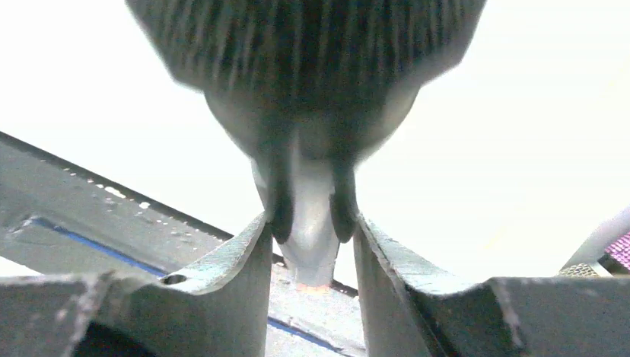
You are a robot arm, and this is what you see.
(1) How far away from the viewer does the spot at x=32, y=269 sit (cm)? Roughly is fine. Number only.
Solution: 29
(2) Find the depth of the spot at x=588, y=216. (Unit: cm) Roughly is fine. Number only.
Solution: 21
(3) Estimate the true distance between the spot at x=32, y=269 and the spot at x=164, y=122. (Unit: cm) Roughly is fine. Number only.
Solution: 20
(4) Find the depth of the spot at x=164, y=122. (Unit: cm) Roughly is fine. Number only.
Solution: 22
